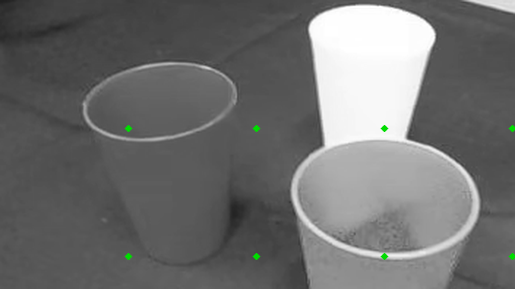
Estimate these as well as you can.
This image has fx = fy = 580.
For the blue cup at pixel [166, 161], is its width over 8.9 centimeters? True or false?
False
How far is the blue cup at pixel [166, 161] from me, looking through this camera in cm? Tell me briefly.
22.7 centimeters from the camera.
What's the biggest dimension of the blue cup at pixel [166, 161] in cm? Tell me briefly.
Roughly 9.4 centimeters at its longest.
